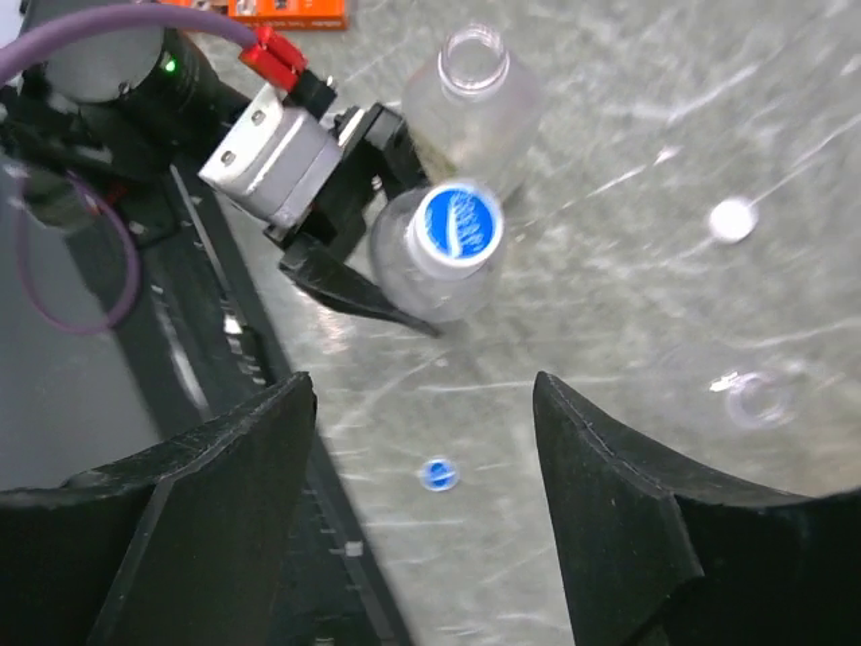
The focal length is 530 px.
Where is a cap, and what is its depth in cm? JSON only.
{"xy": [455, 228], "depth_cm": 18.1}
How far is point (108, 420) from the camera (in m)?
0.53
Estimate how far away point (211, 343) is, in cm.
52.4
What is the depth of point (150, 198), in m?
0.53
